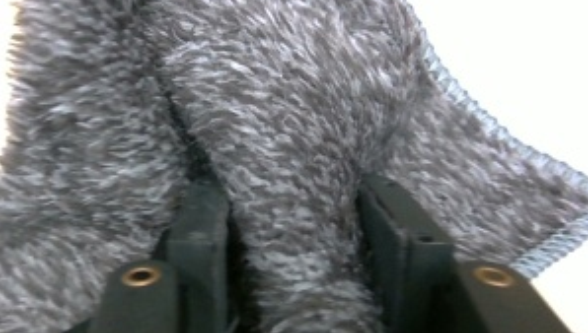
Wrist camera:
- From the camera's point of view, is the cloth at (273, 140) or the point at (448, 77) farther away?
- the point at (448, 77)
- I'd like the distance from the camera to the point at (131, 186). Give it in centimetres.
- 9.0 cm
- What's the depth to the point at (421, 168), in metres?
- 0.104 m
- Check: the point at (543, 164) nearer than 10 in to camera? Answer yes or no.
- yes
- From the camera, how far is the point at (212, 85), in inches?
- 3.6 in
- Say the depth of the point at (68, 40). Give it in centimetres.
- 9.1 cm
